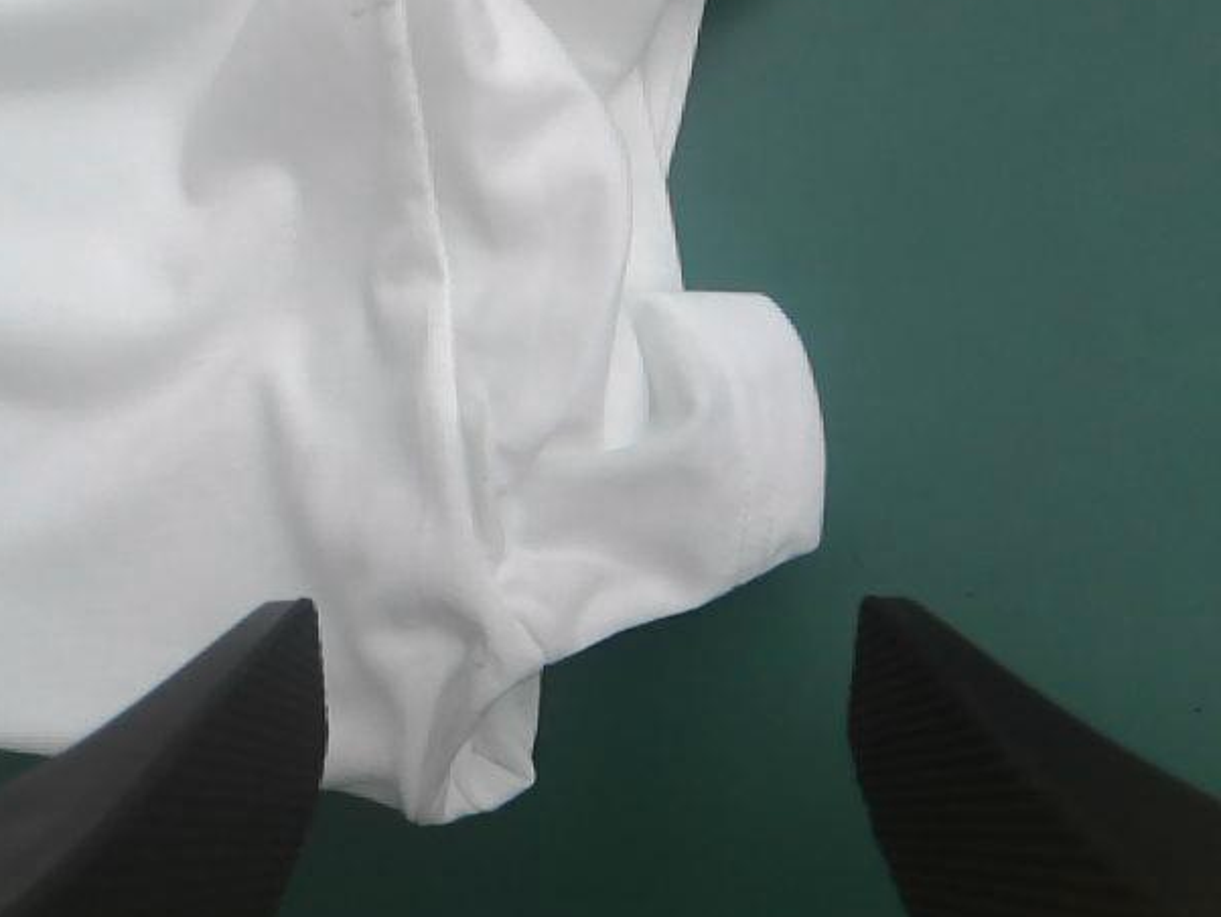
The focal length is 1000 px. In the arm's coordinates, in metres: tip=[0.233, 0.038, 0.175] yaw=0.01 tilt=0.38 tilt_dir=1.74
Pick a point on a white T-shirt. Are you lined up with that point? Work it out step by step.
White T-shirt: at (309, 307)
Going straight down, the gripper lands at: (598, 582)
Error right in the picture ≈ -0.061 m
Error up in the picture ≈ 0.053 m
Picture right, in the arm's axes = (cos(yaw), sin(yaw)) = (cos(0.01), sin(0.01)) = (1.000, 0.010)
Picture up, in the arm's axes = (-sin(yaw), cos(yaw)) = (-0.010, 1.000)
Move = error right · picture right + error up · picture up = -0.061 · (1.000, 0.010) + 0.053 · (-0.010, 1.000) = (-0.062, 0.052) m
Goal = tip + move = (0.233, 0.038) + (-0.062, 0.052) = (0.171, 0.090) m
Distance to move = √((-0.062)² + 0.052²) = 0.081 m
Lined up (within 0.02 m)? 0.081 ≥ 0.02, so no
